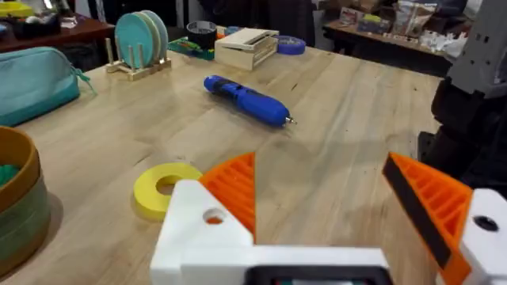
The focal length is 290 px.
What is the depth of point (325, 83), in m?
0.71
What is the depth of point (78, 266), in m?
0.29
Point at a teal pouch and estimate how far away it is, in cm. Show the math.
Pixel: (36, 80)
Edge pixels: (35, 47), (46, 112)
Span in the image = sqrt((46 - 35)^2 + (112 - 47)^2) = 66 px
True span ≈ 11.2 cm
Distance from the camera = focal length * true span / span in the image = 290 * 11.2 / 66 = 49.2 cm
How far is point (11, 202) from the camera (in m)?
0.24
